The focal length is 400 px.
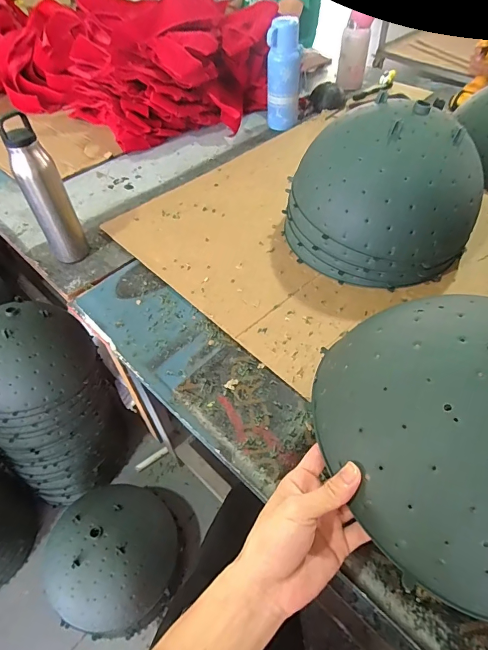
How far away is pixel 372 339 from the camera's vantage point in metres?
0.37

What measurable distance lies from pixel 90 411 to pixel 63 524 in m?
0.26

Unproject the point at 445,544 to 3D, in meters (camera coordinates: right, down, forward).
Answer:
(0.145, 0.159, 0.286)

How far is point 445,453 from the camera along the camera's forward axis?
284 millimetres

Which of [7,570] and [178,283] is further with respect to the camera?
[7,570]

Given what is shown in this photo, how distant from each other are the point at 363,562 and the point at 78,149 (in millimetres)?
1062

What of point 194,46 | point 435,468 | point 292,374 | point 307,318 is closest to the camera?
point 435,468

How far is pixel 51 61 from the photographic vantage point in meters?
1.16

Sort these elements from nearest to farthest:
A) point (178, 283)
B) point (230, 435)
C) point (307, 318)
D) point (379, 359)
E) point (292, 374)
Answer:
point (379, 359)
point (230, 435)
point (292, 374)
point (307, 318)
point (178, 283)

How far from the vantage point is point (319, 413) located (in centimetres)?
37.5

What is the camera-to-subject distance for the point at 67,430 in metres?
0.97

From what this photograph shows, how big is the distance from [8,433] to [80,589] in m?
0.37

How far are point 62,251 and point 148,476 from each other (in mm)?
788

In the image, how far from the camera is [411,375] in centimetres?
31.6

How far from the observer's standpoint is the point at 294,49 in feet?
3.04

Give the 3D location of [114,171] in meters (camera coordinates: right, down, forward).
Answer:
(-0.307, -0.364, 0.940)

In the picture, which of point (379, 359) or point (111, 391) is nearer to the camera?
point (379, 359)

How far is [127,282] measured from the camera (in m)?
0.68

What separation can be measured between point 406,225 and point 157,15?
79.1 centimetres

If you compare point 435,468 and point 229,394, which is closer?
point 435,468

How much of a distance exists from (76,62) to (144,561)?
4.065ft

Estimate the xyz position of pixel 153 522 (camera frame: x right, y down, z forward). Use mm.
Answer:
(-208, 452, 903)

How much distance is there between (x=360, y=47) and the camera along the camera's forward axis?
3.723 feet
